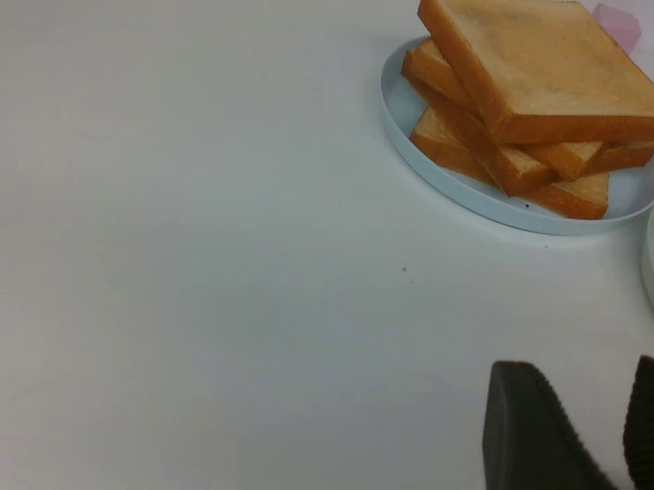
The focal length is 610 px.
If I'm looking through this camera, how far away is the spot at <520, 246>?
about 12.8 in
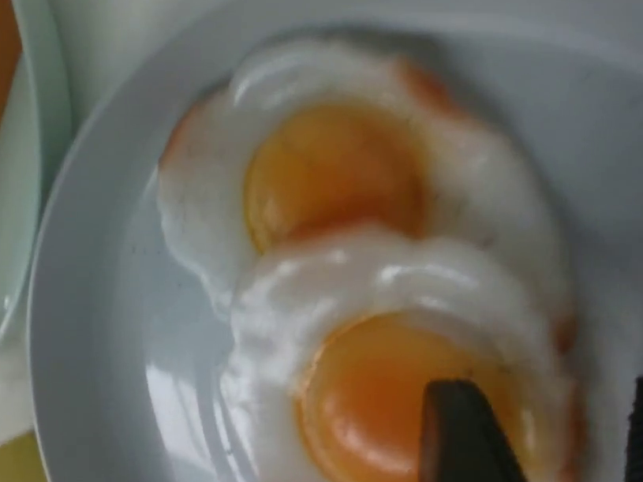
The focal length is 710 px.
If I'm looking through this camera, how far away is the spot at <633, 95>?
about 5.0 in
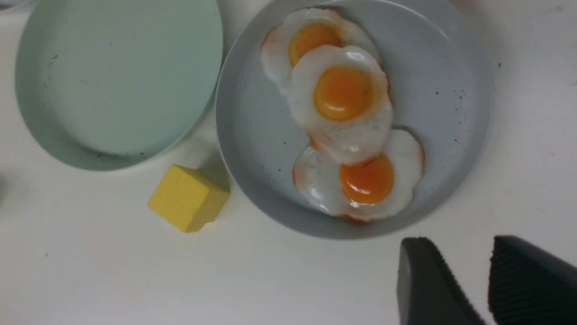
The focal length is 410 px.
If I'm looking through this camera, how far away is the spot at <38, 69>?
about 14.0 in
